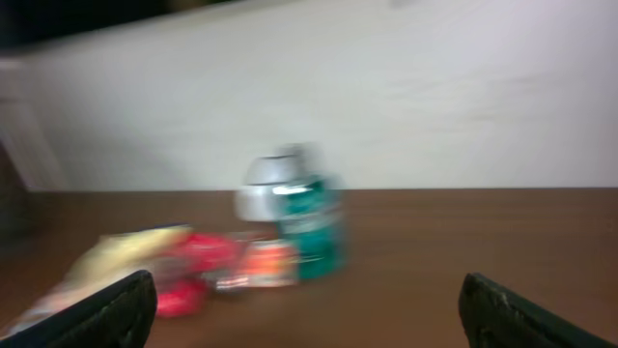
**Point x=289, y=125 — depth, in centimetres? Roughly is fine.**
I'd say 67 cm.

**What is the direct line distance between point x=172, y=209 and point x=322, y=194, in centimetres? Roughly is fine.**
That's roughly 42 cm.

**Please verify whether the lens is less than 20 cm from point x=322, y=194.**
No.

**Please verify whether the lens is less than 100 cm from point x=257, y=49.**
Yes.

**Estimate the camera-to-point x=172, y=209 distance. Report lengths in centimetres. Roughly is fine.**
It's 67 cm away.

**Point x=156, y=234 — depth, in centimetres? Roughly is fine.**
The depth is 48 cm.

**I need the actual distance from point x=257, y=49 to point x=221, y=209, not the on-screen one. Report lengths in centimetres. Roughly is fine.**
Just about 33 cm.

